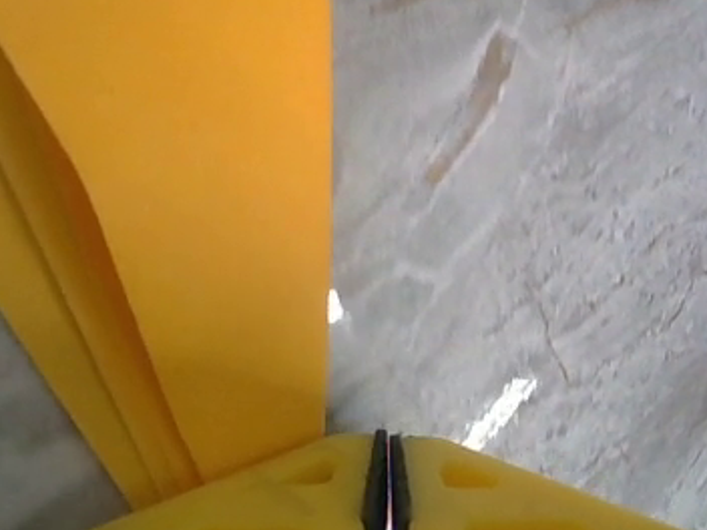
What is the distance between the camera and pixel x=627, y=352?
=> The depth of pixel x=627, y=352 is 13.5 cm.
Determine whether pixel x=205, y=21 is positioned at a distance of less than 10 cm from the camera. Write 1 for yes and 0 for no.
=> 1
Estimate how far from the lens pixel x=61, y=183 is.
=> Measured from the camera, pixel x=61, y=183 is 6.9 cm away.
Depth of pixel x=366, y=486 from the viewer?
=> The estimated depth of pixel x=366, y=486 from the camera is 7.8 cm.
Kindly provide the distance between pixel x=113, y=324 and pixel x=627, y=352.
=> Between pixel x=113, y=324 and pixel x=627, y=352, the distance is 9.2 cm.
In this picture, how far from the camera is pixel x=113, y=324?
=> In this image, the depth of pixel x=113, y=324 is roughly 7.5 cm.
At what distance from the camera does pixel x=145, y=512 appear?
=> In camera coordinates, pixel x=145, y=512 has a depth of 7.3 cm.
